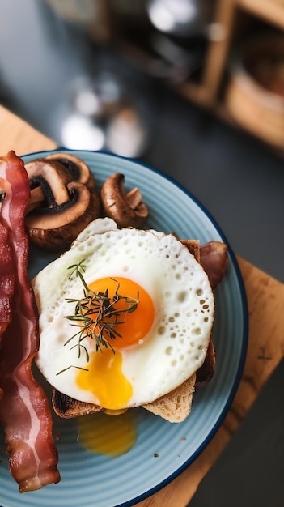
Can you estimate how wide the fried egg actually is? Tell me briefly. Around 11 centimeters, I'd say.
If I'm looking through this camera, how far away is the fried egg? Answer in a sentence. It's about 41 centimeters away.
